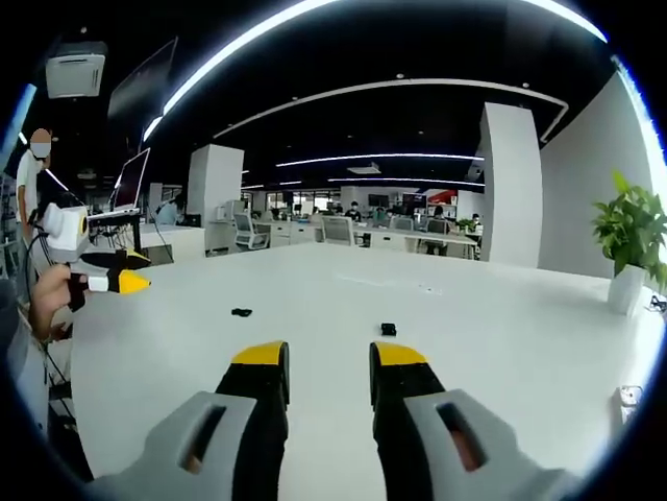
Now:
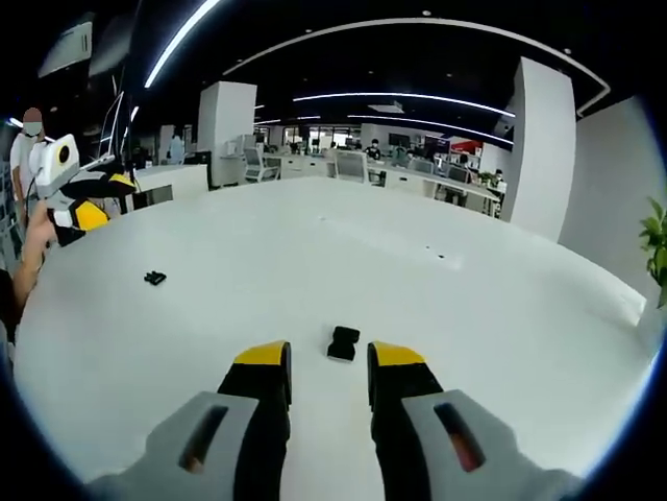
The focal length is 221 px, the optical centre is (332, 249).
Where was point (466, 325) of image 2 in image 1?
[452, 319]
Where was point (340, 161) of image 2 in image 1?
[327, 226]
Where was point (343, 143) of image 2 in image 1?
[325, 207]
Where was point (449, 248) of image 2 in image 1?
[437, 283]
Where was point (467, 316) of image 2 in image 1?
[452, 315]
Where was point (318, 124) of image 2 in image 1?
[299, 189]
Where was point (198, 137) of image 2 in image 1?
[188, 199]
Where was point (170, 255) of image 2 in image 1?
[240, 298]
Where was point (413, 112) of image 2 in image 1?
[389, 171]
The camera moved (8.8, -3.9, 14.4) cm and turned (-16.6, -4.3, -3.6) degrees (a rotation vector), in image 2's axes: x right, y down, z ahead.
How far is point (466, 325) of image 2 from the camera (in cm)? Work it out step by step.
Same point in image 1: (452, 319)
Lens distortion: too large to triangulate
Depth ≈ 18.4 cm
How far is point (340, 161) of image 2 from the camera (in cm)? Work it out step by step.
Same point in image 1: (327, 226)
Lens distortion: small
Without the rotation = (327, 226) rotated by (16.6, 4.3, 3.6) degrees = (348, 157)
Disparity in x = 348 - 340 = 8 px, too small to triangulate
Depth ≈ 241.3 cm
